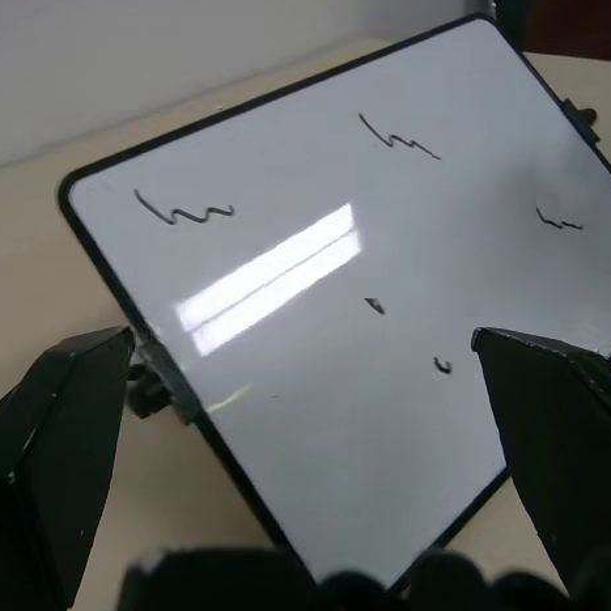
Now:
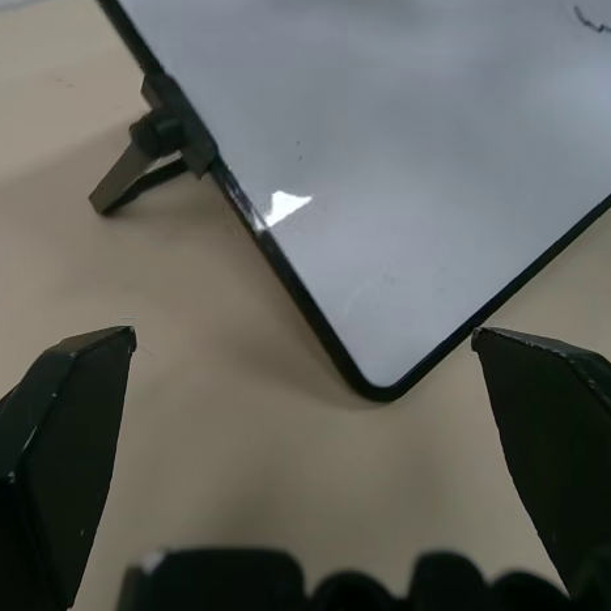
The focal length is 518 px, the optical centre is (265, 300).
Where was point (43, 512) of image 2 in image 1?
on the gripper
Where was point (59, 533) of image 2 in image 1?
on the gripper
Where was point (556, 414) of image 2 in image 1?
on the gripper
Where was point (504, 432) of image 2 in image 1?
on the gripper
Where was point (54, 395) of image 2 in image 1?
on the gripper
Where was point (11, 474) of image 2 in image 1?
on the gripper
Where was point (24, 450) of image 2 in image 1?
on the gripper
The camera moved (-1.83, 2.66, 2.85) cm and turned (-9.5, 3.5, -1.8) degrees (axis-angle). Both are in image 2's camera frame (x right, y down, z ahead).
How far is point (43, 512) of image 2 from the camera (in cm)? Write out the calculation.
Match in image 1: it moves with the camera, so can't triangulate
Estimated depth ~ 6.3 cm
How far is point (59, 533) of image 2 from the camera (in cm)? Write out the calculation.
Match in image 1: it moves with the camera, so can't triangulate
Estimated depth ~ 6.6 cm
